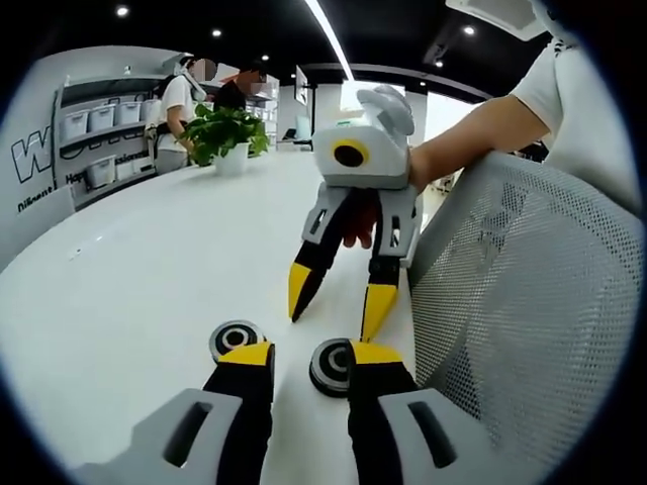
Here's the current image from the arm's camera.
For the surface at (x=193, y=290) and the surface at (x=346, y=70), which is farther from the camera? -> surface at (x=346, y=70)
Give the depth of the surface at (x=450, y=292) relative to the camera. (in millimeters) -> 190
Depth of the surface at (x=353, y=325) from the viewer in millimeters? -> 178
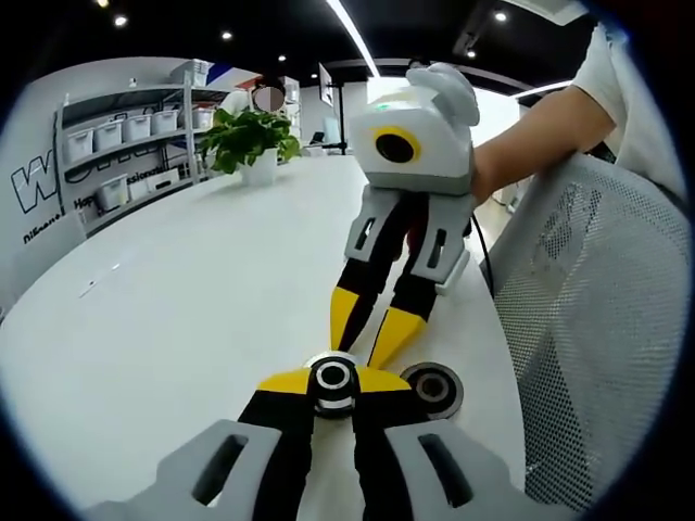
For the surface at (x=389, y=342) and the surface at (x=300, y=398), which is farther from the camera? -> surface at (x=389, y=342)
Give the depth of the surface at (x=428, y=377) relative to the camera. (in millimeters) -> 117
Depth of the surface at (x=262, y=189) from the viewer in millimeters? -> 673
